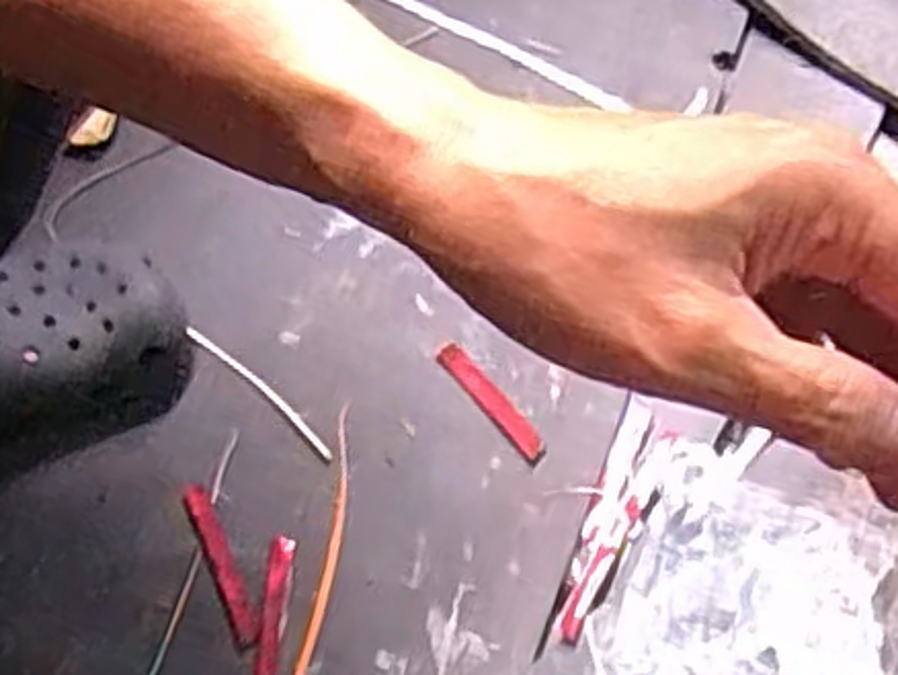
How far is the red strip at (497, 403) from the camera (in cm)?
67.4
